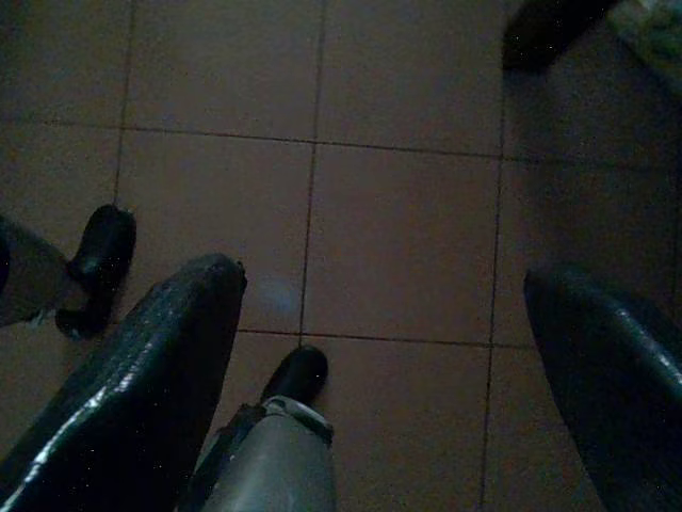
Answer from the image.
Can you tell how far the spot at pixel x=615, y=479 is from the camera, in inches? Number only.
2.8
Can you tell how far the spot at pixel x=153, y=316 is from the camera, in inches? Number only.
2.7
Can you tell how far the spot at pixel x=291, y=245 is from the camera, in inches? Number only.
26.0
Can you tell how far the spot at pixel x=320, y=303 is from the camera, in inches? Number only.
25.9
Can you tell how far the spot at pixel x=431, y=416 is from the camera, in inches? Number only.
25.1
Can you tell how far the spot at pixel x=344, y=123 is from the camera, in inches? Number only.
26.4
